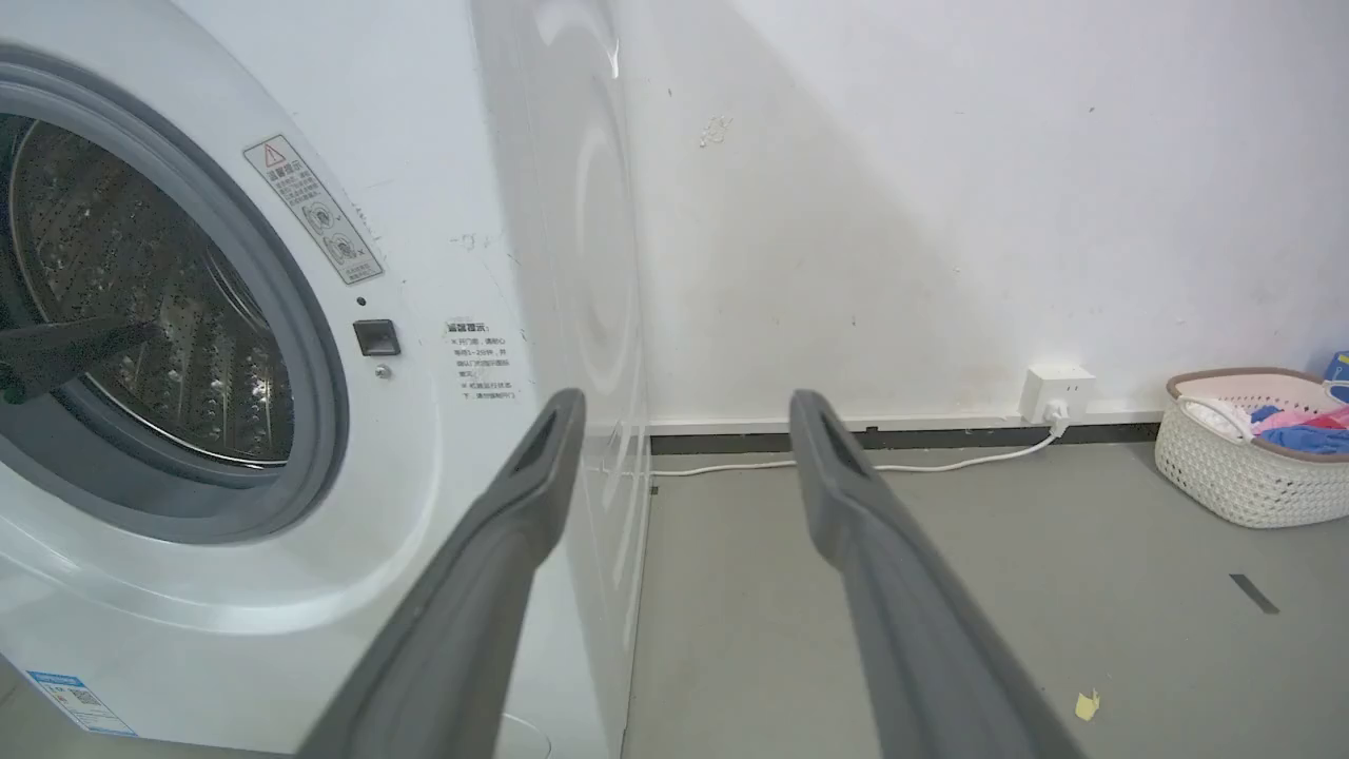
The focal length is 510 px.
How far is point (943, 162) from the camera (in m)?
0.73
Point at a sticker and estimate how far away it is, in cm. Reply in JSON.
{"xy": [274, 156], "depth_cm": 25.8}
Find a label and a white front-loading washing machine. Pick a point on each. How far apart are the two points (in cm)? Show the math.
Label: at (485, 351), depth ≈ 28.1 cm
White front-loading washing machine: at (316, 177), depth ≈ 26.2 cm
Gap across the image ≈ 12.1 cm
Depth gap = 28.1 - 26.2 = 1.9 cm
Distance = √(gap across the image² + depth gap²) = √(12.1² + 1.9²) = 12.2 cm
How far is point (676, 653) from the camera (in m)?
0.63
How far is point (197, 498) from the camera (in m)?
0.42
